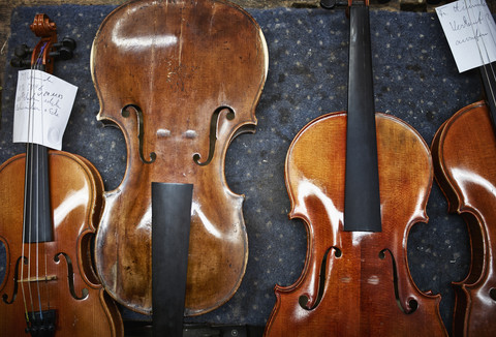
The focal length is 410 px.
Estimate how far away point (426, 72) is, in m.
0.591
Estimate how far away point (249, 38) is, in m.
0.504
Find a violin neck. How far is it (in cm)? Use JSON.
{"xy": [361, 132], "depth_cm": 47.0}
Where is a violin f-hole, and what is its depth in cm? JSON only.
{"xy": [395, 281], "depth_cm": 45.0}
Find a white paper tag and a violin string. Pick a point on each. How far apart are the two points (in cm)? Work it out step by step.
White paper tag: pixel (41, 109), depth ≈ 54.4 cm
Violin string: pixel (37, 177), depth ≈ 50.1 cm
Difference in the image plane ≈ 9.1 cm
Depth difference = 54.4 - 50.1 = 4.3 cm
Distance = √(difference in the image plane² + depth difference²) = √(9.1² + 4.3²) = 10.1 cm
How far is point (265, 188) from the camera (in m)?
0.566
